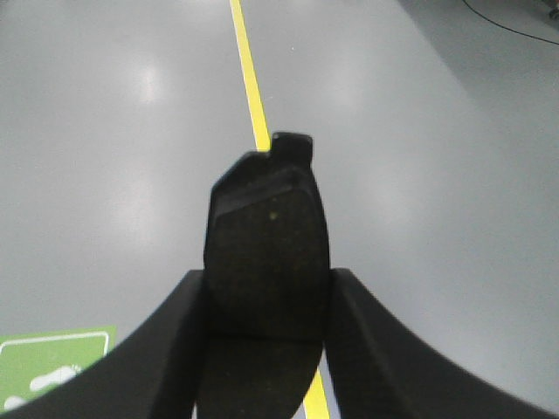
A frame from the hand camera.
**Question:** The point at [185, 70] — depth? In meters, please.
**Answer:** 2.026

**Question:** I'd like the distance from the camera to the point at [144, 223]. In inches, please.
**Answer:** 54.3

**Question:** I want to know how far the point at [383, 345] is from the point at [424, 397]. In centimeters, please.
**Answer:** 1.6

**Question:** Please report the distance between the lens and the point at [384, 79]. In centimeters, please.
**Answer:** 204.2

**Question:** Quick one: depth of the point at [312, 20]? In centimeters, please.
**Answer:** 247.6

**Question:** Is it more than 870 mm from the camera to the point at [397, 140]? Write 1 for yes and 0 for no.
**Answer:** 1

